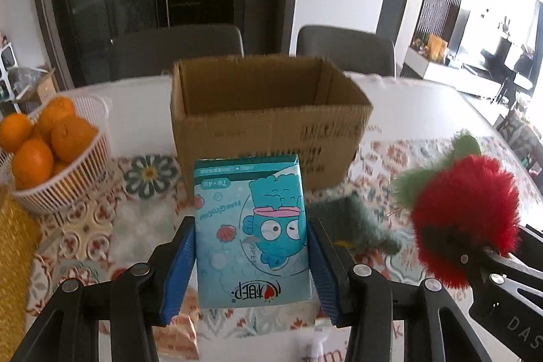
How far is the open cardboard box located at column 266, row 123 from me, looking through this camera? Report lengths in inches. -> 9.9 inches
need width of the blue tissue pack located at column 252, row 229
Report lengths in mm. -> 49 millimetres
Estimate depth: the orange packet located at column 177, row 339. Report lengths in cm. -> 19.9 centimetres
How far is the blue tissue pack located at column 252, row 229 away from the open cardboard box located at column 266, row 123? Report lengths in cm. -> 16.1 centimetres
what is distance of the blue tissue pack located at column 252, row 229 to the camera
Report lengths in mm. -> 105 millimetres
